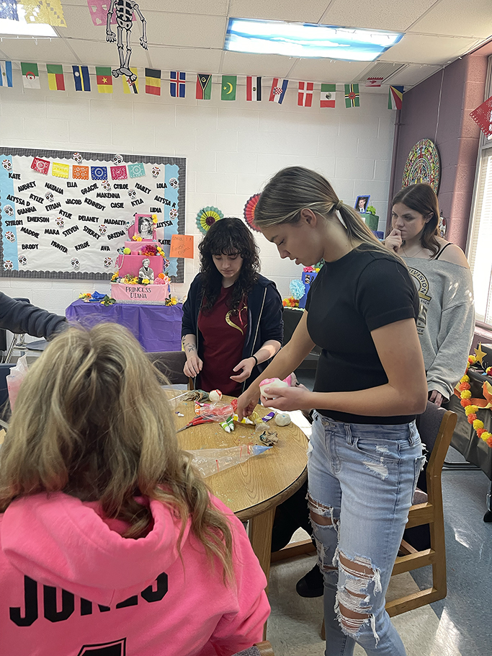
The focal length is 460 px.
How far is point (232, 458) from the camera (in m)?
1.41
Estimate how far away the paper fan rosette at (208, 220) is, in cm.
475.0
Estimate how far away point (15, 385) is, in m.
1.28
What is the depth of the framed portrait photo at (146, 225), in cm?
461.3
